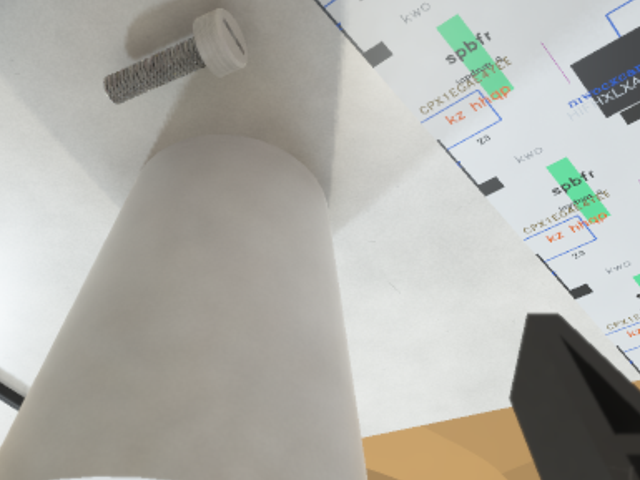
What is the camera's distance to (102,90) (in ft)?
0.676

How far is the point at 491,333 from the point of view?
0.894 feet

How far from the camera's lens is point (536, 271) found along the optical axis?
251mm

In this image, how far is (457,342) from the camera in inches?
10.90

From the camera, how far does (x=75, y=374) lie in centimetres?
15.1

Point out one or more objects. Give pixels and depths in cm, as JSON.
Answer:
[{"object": "bolt", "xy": [188, 55], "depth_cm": 18.6}, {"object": "cup", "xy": [201, 407], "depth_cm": 14.1}]

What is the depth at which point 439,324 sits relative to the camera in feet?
0.887

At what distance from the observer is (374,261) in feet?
0.819

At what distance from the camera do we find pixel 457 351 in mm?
280

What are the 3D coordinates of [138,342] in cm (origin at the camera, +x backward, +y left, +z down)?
(-15.2, 3.6, 2.0)

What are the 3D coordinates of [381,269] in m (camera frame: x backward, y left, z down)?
(-0.252, -0.019, 0.009)
